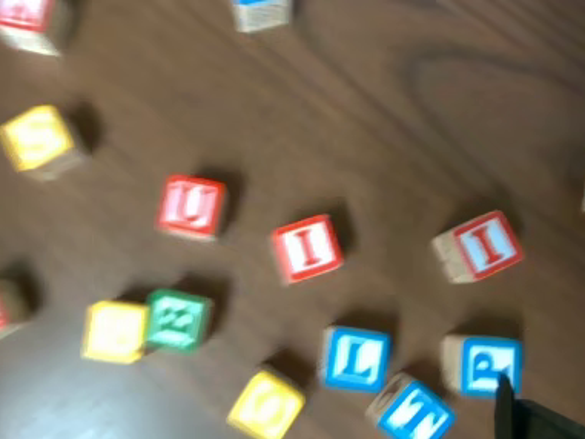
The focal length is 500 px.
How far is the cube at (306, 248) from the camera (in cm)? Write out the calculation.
Actual span ≈ 3.3 cm
Opposite edges: (276, 259), (335, 239)
Apparent span = √((335 − 276)² + (259 − 239)²) = 62 px
Distance = focal length × actual span ÷ apparent span = 500 × 3.3 ÷ 62 = 26.6 cm
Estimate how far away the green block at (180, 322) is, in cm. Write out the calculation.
Actual span ≈ 3.1 cm
Opposite edges: (149, 315), (204, 328)
Apparent span = √((204 − 149)² + (328 − 315)²) = 57 px
Distance = focal length × actual span ÷ apparent span = 500 × 3.1 ÷ 57 = 27.2 cm
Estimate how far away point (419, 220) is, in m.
0.295
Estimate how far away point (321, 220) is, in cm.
26.8
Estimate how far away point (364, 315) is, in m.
0.295
